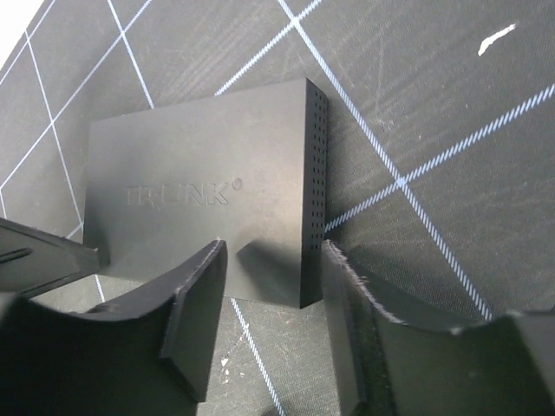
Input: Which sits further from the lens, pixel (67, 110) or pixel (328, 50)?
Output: pixel (67, 110)
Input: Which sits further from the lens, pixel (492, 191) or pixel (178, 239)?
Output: pixel (178, 239)
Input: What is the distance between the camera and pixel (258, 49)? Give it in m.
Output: 0.190 meters
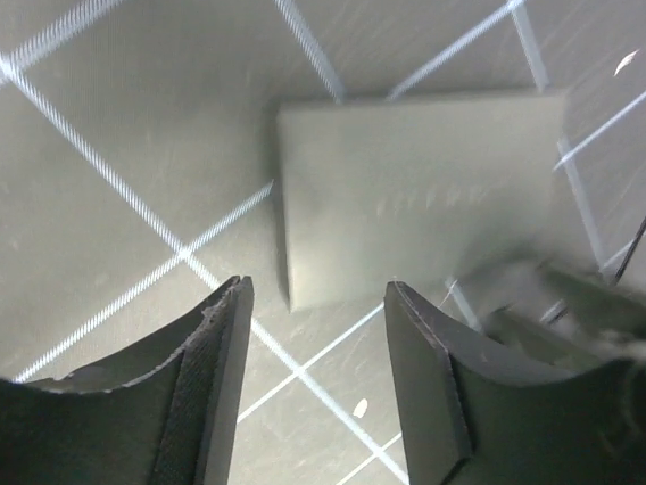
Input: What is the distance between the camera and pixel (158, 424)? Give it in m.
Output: 0.068 meters
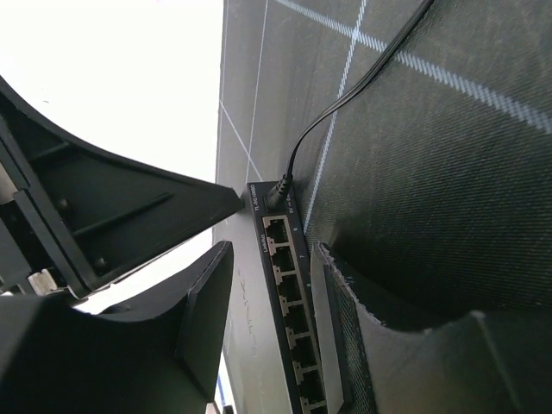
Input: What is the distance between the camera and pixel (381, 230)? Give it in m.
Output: 0.116 meters
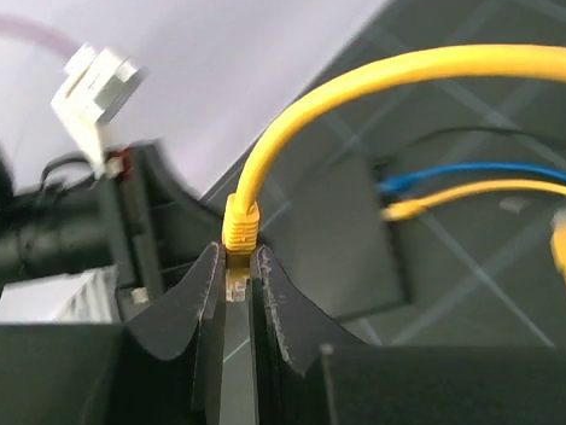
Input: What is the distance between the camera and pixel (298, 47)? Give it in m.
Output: 0.633 meters
